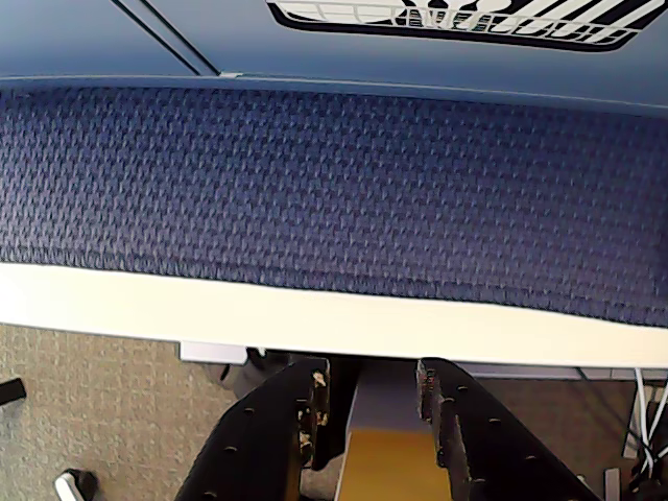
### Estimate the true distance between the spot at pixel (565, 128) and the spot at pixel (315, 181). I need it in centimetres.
9.6

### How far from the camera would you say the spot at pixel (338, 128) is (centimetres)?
25.9

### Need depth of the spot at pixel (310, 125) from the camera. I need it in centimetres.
25.9

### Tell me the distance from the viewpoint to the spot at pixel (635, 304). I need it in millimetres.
263

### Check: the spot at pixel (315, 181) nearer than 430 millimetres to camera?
yes

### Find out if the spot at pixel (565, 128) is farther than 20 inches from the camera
no

